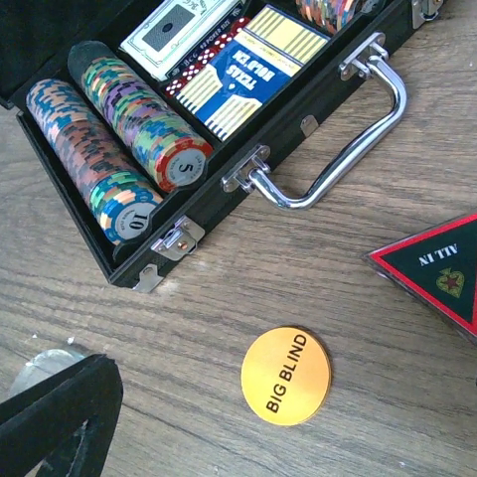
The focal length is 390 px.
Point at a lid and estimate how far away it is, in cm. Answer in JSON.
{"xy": [26, 37], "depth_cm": 30.3}
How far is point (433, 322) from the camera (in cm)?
18.4
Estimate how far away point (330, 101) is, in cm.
24.0
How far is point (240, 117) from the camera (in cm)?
23.6
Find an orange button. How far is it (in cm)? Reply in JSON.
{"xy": [286, 373], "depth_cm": 19.5}
